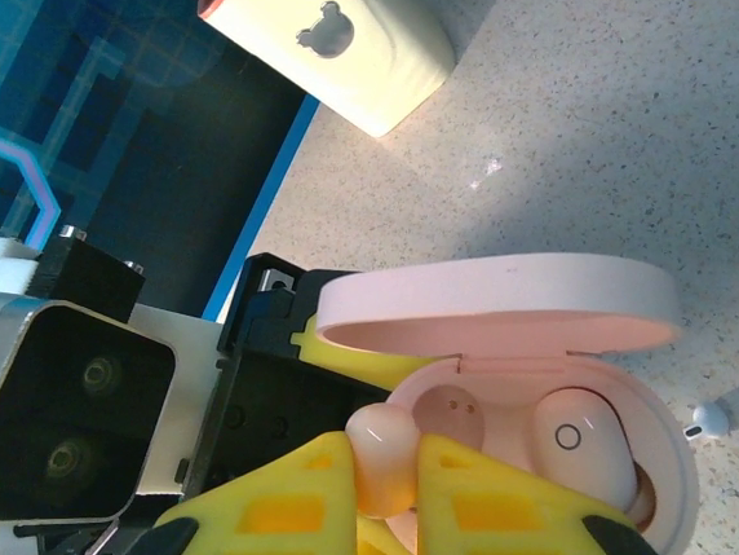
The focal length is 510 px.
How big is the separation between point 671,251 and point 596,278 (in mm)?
262

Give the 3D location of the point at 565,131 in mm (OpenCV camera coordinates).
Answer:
(143, -107, 365)

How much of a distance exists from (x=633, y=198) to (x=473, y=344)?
0.263 metres

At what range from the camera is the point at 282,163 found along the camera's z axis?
2.227ft

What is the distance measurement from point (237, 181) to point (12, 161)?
9.91 inches

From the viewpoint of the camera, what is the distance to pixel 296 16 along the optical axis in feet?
1.348

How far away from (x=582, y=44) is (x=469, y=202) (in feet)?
0.481

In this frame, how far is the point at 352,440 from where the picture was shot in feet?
0.282

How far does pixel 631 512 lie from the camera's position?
8.1cm

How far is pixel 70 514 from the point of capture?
4.13 inches

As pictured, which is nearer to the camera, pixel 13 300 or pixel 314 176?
pixel 13 300

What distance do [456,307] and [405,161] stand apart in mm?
434

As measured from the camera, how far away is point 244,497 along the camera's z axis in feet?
0.228

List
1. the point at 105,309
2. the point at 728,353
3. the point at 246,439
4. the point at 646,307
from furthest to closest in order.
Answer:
the point at 728,353 → the point at 246,439 → the point at 105,309 → the point at 646,307

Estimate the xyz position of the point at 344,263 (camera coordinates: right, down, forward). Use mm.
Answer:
(-24, -14, 498)

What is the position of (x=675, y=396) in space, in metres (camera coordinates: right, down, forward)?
(0.158, 0.061, 0.256)

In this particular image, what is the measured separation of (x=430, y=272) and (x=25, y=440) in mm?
83

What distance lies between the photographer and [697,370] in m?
0.253

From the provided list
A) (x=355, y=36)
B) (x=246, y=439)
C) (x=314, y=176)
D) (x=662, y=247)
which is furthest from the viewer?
(x=314, y=176)

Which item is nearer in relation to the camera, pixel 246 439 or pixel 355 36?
pixel 246 439

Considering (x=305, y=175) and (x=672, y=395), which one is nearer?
(x=672, y=395)

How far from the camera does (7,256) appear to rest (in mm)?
124

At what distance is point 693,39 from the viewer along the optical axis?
1.043 feet
